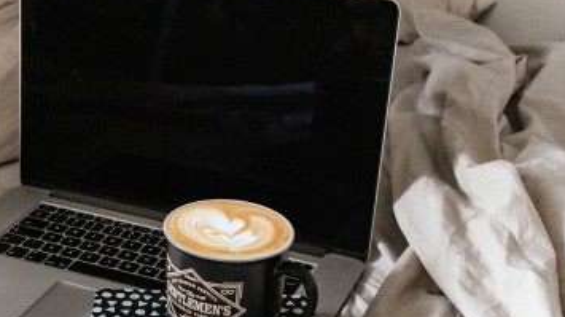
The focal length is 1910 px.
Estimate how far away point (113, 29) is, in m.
1.551
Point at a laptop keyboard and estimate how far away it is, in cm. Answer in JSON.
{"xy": [86, 246], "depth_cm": 152.6}
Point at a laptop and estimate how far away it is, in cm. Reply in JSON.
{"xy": [164, 134], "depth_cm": 155.4}
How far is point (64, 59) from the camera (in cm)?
157.6
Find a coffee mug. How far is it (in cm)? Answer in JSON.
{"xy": [231, 274], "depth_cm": 135.0}
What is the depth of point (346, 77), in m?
1.465
